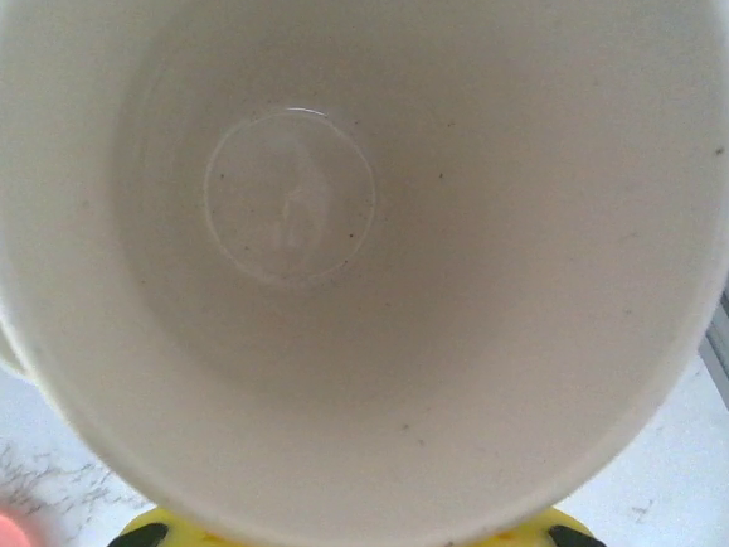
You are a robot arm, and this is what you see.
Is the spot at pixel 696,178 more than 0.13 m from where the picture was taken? no
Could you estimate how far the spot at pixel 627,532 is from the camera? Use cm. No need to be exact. approx. 27 cm
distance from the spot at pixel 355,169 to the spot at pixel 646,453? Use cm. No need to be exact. approx. 25 cm
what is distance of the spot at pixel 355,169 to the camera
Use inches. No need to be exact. approx. 6 in
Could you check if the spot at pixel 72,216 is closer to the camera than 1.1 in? no
